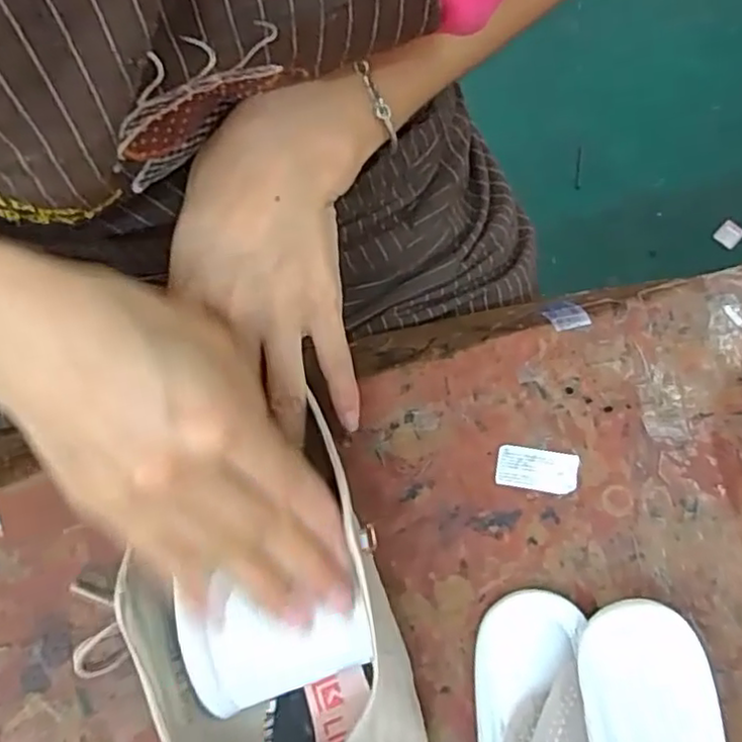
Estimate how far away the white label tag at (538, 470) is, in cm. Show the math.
Edges: (495, 464), (578, 477)
Actual size ≈ 4.2 cm
Size in the image = √((578 - 495)² + (477 - 464)²) = 84 px
Focal length ≈ 660 px
Distance = focal length · actual size / size in the image = 660 · 4.2 / 84 = 33.0 cm
